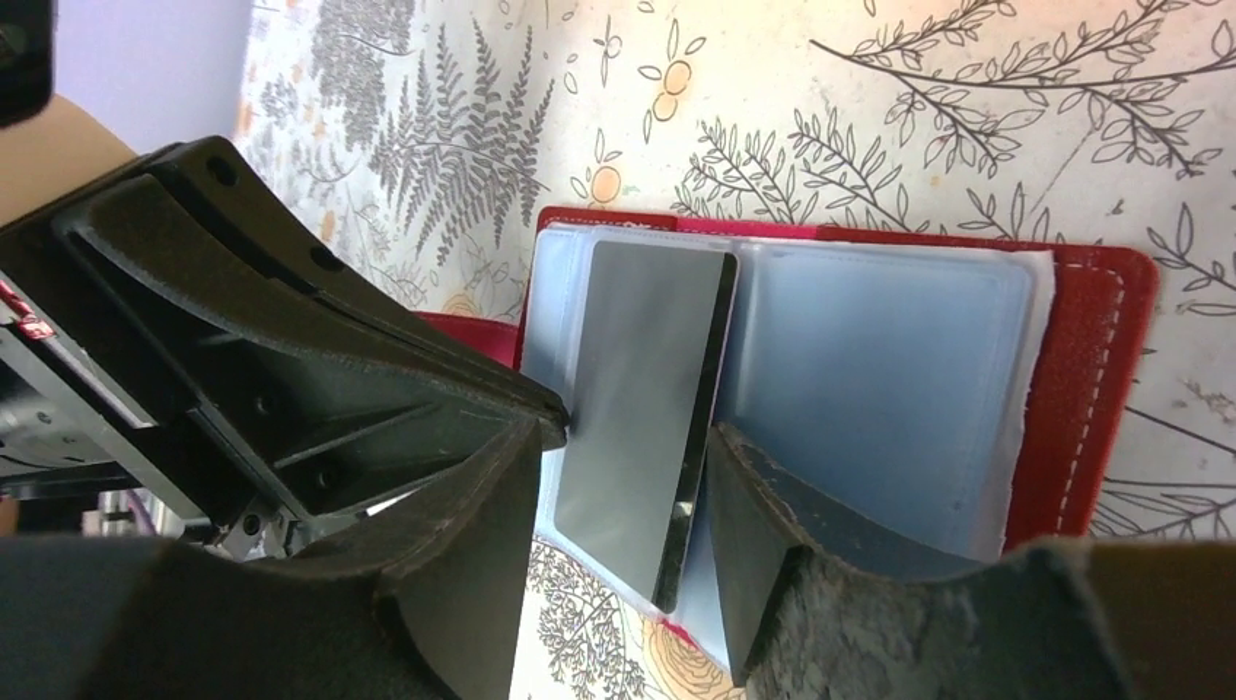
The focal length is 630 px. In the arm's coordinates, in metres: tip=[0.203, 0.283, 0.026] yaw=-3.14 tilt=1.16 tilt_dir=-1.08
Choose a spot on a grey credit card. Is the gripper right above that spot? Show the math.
Grey credit card: pixel (658, 299)
Where the gripper would land: (654, 433)
Offset right in the picture ≈ 0.002 m
Offset up in the picture ≈ 0.034 m
Picture right, in the arm's axes = (cos(yaw), sin(yaw)) = (cos(-3.14), sin(-3.14)) = (-1.000, -0.002)
Picture up, in the arm's axes = (-sin(yaw), cos(yaw)) = (0.002, -1.000)
Move = offset right · picture right + offset up · picture up = 0.002 · (-1.000, -0.002) + 0.034 · (0.002, -1.000) = (-0.002, -0.034) m
Target = tip + move = (0.203, 0.283) + (-0.002, -0.034) = (0.201, 0.249) m
Distance to move = √((-0.002)² + (-0.034)²) = 0.034 m
Lined up (within 0.02 m)? 0.034 ≥ 0.02, so no
